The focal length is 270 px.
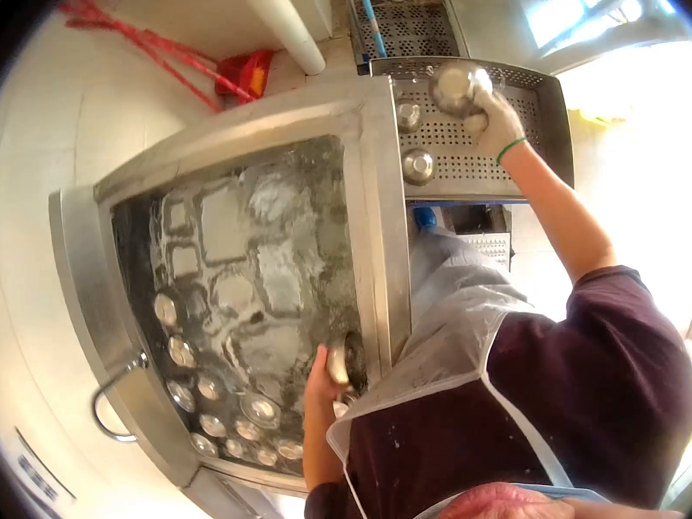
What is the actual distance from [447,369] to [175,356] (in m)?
0.634

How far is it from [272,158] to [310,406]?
430 mm

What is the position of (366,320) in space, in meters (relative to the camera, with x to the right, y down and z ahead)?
(0.033, 0.098, 0.419)

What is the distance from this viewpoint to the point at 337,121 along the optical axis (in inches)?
13.75

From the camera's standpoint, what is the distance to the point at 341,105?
343 mm

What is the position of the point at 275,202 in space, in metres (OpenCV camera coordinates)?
(-0.116, -0.093, 0.417)

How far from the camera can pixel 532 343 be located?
0.544 feet

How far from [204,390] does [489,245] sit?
50.71 inches

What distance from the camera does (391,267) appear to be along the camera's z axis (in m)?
0.382

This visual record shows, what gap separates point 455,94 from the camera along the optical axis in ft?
1.107

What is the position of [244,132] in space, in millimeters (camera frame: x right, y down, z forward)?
(-165, -206, 371)

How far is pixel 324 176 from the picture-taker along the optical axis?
0.391m

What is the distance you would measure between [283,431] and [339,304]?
0.406 metres

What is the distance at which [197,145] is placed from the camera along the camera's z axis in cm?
39.0

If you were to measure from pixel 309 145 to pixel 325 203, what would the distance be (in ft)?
0.315

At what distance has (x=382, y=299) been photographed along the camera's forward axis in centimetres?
40.1

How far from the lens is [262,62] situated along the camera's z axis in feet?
3.347

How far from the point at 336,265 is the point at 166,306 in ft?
1.392
